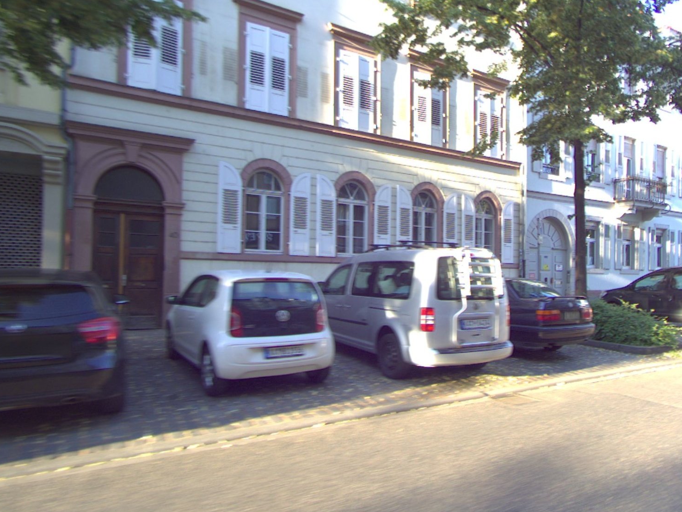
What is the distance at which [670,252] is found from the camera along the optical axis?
21.4 metres

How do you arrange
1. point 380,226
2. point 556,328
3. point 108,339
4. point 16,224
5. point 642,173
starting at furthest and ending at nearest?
point 642,173 → point 380,226 → point 16,224 → point 556,328 → point 108,339

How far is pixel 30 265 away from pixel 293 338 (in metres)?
9.75

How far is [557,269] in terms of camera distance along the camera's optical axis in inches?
701

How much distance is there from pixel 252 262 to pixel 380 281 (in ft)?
18.9

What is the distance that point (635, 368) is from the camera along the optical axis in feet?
23.9

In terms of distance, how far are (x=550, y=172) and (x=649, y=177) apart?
5.20 m

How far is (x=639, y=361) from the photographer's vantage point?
7.75 metres

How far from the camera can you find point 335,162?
42.8 ft

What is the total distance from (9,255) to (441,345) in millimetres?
9159

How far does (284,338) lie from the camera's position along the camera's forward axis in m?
5.59

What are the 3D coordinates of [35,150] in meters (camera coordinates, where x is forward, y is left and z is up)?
(9.56, 6.11, 2.02)

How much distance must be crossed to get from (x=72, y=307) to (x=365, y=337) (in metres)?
4.03

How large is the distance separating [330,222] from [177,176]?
4121 mm

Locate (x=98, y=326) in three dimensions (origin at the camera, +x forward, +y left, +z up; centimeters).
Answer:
(432, 223, -62)

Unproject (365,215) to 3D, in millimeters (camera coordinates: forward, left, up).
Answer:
(13720, -751, 1161)

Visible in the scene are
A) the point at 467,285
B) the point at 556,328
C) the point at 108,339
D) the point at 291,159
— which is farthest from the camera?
the point at 291,159

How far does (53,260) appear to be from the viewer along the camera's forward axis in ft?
32.4

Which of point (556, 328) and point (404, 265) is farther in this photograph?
point (556, 328)

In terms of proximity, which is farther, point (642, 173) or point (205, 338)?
point (642, 173)

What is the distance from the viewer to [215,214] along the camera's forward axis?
11.4 meters

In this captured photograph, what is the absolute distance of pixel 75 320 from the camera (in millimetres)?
4390

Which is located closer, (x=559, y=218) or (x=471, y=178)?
(x=471, y=178)
